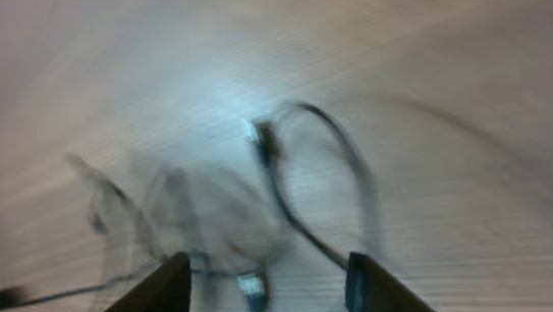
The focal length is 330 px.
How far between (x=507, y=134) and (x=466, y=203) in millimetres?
40

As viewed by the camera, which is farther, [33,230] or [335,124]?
[33,230]

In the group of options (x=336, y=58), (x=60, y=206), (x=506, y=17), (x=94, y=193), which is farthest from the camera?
(x=60, y=206)

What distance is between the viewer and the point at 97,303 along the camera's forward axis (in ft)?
1.246

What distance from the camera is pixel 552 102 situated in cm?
15.1

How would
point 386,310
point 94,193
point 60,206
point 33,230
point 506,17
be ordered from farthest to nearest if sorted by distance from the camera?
point 33,230 > point 60,206 > point 94,193 > point 506,17 > point 386,310

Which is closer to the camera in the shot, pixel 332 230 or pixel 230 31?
pixel 332 230

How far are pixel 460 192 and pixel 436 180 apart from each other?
0.042 ft

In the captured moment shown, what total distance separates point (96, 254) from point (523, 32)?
42.0 cm

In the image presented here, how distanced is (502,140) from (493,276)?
0.071m

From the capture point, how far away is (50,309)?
44.4 cm

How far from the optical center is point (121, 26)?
0.302 metres

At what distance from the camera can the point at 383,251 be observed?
0.201 meters

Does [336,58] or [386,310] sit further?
[336,58]

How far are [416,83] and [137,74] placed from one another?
0.237 metres

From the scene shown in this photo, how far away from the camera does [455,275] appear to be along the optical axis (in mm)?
182

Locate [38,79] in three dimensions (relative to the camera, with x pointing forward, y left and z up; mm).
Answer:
(394, 291, 94)

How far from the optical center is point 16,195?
0.461 meters

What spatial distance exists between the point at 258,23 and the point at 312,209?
0.133 m

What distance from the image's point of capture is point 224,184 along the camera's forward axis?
0.851 ft

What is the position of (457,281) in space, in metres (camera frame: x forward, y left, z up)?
(0.182, -0.099, -0.069)

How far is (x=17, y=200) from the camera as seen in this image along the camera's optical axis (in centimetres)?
46.0

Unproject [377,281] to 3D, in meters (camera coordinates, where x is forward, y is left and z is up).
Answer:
(0.074, -0.023, -0.028)
